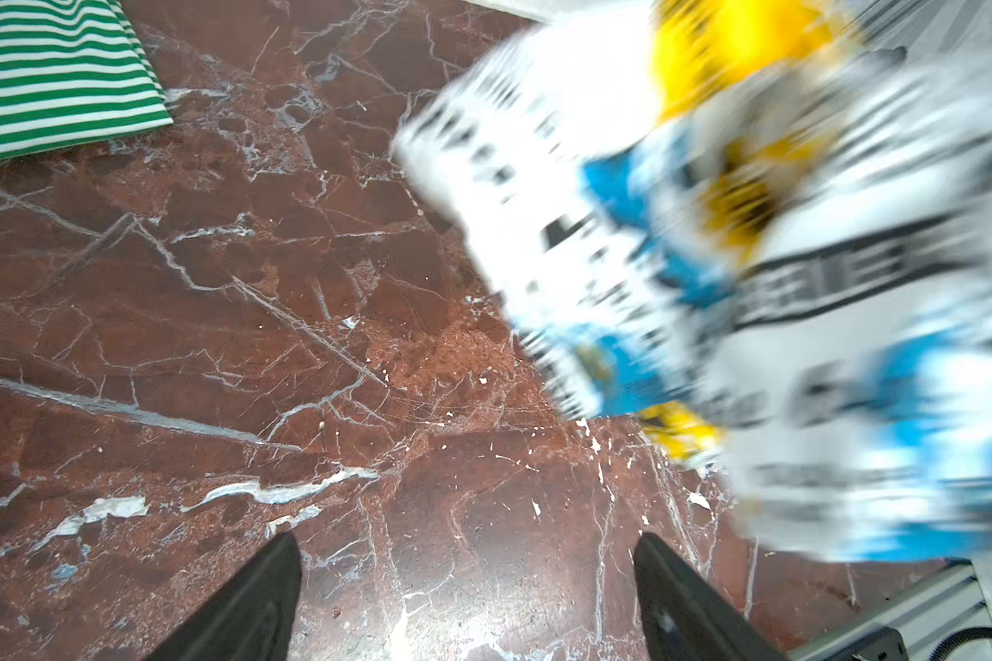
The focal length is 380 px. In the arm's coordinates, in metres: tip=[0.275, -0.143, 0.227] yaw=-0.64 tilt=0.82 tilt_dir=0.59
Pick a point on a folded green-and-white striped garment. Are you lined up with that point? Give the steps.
Folded green-and-white striped garment: pixel (28, 77)
Spot straight below the gripper: (370, 495)
Error right in the picture ≈ -0.242 m
Error up in the picture ≈ 0.253 m
Picture right, in the arm's axes = (cos(yaw), sin(yaw)) = (cos(-0.64), sin(-0.64)) = (0.802, -0.597)
Picture up, in the arm's axes = (-sin(yaw), cos(yaw)) = (0.597, 0.802)
Move = error right × picture right + error up × picture up = -0.242 × (0.802, -0.597) + 0.253 × (0.597, 0.802) = (-0.043, 0.347) m
Target = tip + move = (0.275, -0.143) + (-0.043, 0.347) = (0.232, 0.204) m
Distance to move = √((-0.043)² + 0.347²) = 0.350 m
Lined up (within 0.02 m)? 0.350 ≥ 0.02, so no
